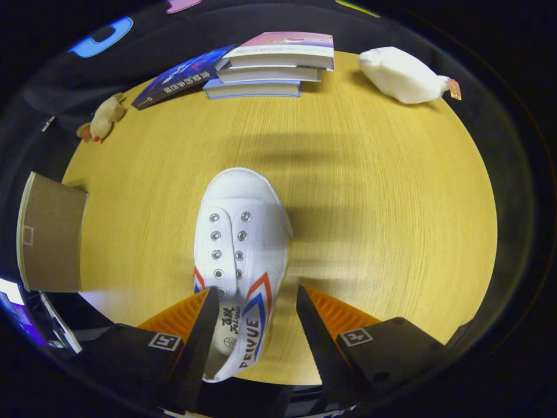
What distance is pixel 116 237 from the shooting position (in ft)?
0.74

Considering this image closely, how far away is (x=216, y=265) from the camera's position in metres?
0.14

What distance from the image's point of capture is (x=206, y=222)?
157 millimetres

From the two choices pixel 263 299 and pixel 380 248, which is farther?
pixel 380 248

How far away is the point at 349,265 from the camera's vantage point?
173 mm

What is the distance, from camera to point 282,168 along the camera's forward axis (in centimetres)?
21.4

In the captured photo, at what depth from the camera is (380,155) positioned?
20.2cm

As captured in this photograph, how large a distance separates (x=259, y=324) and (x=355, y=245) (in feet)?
0.41

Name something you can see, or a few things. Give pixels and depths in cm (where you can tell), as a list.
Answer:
- dark blue book [180, 78]
- light wood table [391, 220]: 17.9 cm
- white canvas shoe [241, 244]: 14.7 cm
- brown cardboard box [52, 235]

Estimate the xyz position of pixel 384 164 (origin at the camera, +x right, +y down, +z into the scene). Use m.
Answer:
(0.129, -0.062, 0.198)

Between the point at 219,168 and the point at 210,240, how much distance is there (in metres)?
0.12

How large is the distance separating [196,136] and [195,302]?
258 millimetres

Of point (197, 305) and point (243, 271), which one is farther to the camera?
point (243, 271)

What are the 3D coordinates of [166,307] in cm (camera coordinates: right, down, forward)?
(-14.4, 14.9, 18.6)

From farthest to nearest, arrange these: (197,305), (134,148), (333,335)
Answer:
(134,148) > (197,305) > (333,335)

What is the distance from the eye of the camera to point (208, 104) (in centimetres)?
27.3

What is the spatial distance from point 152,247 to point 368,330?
259 mm

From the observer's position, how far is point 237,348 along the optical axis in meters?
0.11
